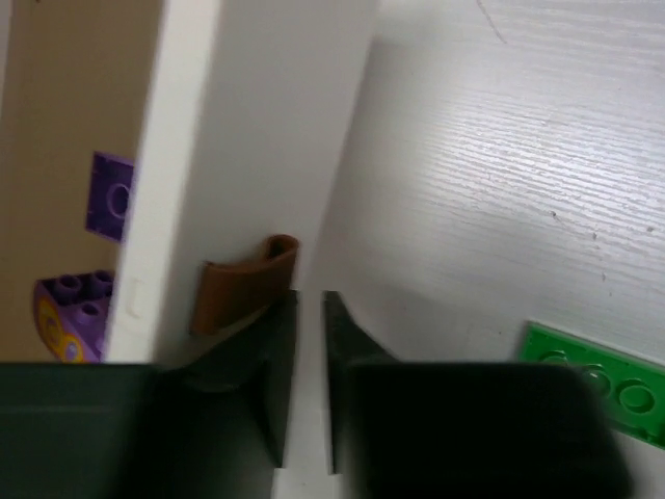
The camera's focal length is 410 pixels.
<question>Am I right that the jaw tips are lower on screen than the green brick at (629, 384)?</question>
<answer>no</answer>
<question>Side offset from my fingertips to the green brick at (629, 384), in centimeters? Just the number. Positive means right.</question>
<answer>+13.7</answer>
